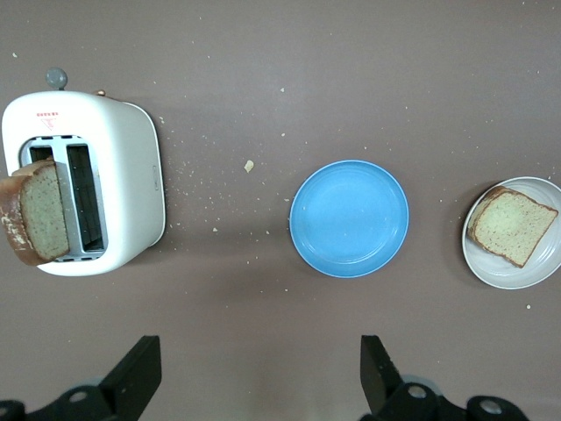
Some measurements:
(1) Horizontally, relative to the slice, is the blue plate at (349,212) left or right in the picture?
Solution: Right
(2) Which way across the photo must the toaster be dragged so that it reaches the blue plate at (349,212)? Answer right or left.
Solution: Right
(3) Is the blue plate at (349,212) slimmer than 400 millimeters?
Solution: Yep
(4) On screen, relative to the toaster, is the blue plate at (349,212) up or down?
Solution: Down
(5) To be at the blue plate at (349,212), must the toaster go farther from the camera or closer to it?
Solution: Farther
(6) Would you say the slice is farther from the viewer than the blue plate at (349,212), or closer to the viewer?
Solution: Closer
